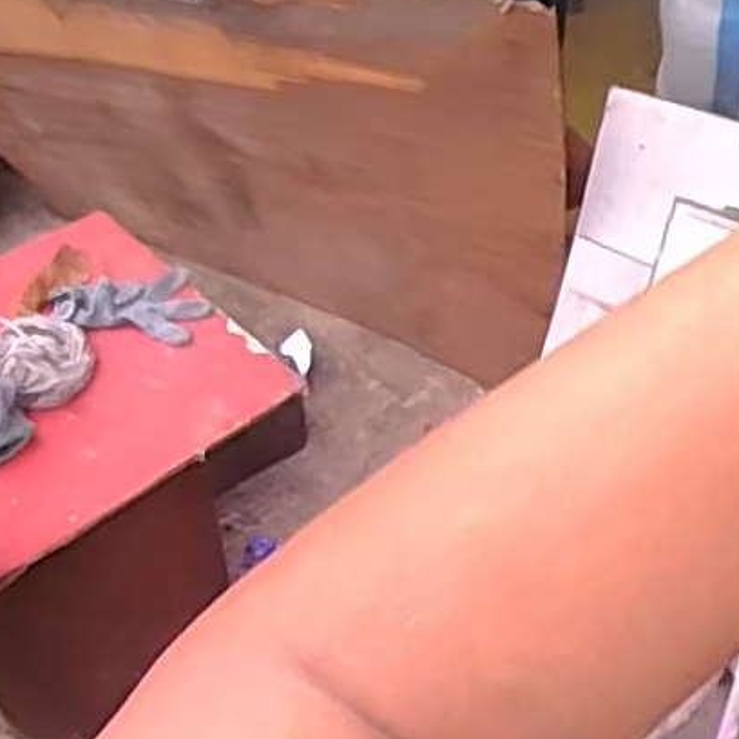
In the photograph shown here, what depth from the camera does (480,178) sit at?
1590mm

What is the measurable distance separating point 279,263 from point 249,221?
119 mm

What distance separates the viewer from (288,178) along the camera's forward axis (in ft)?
6.113

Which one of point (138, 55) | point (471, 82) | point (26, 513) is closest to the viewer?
point (26, 513)

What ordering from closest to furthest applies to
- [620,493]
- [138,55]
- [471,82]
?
[620,493] → [471,82] → [138,55]

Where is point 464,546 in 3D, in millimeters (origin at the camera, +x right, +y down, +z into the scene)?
(21, 39, 257)

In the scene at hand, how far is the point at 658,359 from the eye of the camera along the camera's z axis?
25.2cm

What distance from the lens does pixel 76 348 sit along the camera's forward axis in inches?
45.91

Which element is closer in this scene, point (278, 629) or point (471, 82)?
point (278, 629)

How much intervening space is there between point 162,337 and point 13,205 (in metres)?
1.087

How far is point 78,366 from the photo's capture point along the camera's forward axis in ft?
3.786

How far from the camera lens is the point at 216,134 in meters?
1.783

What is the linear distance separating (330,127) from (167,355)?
26.13 inches

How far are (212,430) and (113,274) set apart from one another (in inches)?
9.68

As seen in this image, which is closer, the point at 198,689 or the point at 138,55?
the point at 198,689

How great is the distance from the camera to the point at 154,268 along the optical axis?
4.169 feet

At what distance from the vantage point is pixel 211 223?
2.018 metres

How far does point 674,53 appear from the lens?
1899 millimetres

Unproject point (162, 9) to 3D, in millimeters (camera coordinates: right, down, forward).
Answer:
(-304, -529, 1548)

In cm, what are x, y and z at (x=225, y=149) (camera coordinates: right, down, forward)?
(-24.4, -37.3, 182.1)

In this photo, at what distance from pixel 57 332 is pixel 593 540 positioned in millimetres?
994

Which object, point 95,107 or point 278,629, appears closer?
point 278,629

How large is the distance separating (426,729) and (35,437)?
913 millimetres
